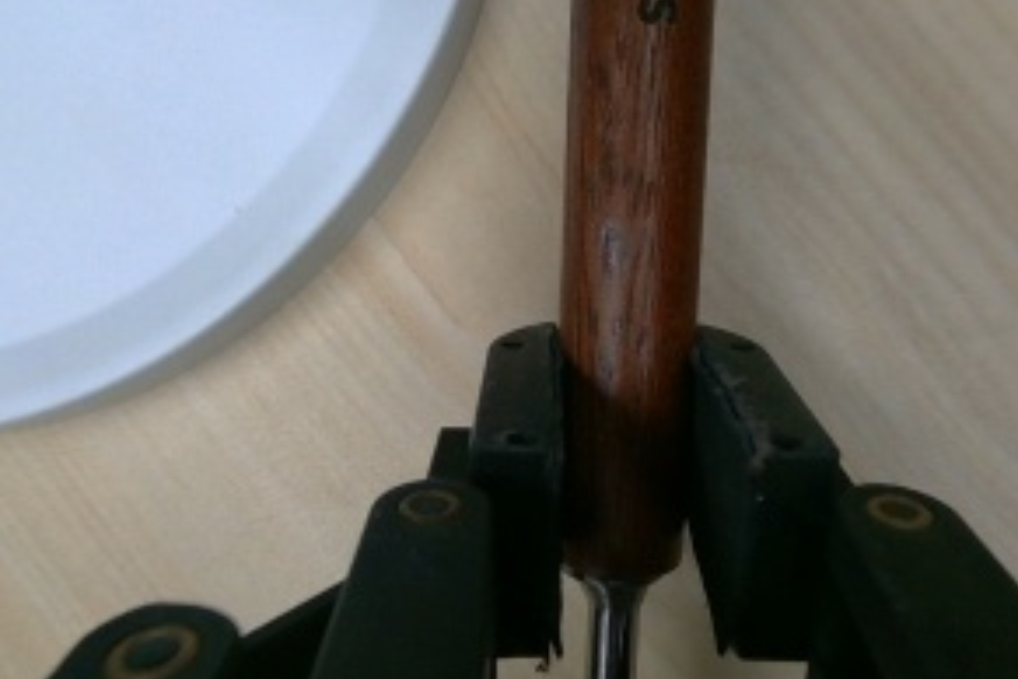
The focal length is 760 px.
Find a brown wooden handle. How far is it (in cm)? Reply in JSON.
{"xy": [638, 239], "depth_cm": 8.6}
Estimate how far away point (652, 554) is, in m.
0.09
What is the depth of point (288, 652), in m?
0.06
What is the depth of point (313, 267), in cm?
13.1
